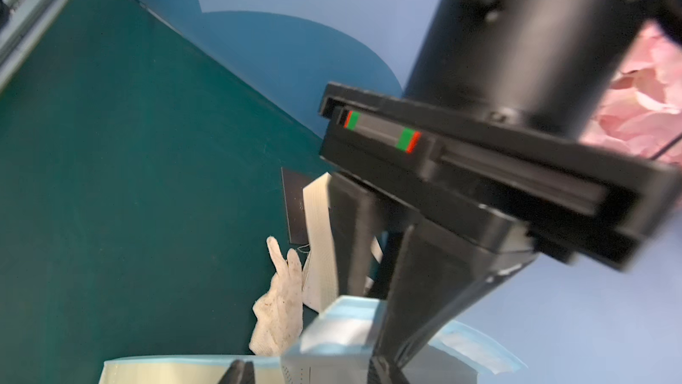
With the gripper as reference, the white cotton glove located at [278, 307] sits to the left.
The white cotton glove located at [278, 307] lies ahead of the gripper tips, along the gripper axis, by 27.4 cm.
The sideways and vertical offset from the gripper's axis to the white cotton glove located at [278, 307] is 4.4 cm to the left and 22.5 cm down.
